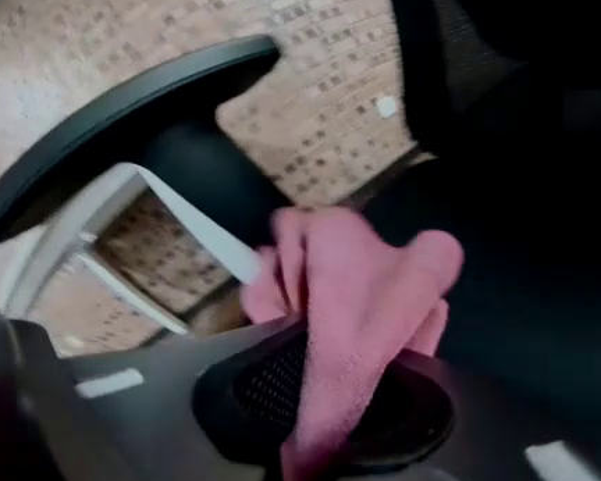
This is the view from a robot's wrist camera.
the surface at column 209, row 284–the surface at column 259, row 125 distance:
84 cm
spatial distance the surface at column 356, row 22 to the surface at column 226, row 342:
124 cm
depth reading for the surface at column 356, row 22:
66 cm
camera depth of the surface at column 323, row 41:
68 cm
